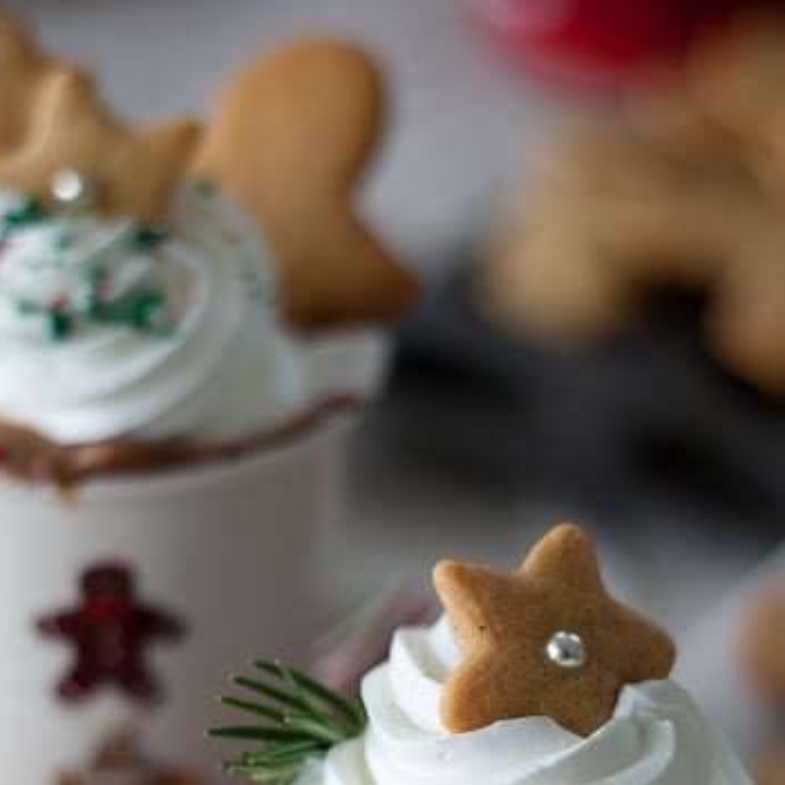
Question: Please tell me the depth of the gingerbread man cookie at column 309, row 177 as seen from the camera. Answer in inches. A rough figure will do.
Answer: Looks like 25 inches.

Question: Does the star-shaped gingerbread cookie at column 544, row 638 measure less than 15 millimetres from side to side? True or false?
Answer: false

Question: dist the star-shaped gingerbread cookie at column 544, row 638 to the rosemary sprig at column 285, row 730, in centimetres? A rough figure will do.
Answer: approx 5 centimetres

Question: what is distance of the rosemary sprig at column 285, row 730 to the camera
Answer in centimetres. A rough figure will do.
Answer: Its depth is about 50 centimetres.

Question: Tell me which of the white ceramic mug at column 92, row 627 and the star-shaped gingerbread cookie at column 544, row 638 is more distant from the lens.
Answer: Probably the white ceramic mug.

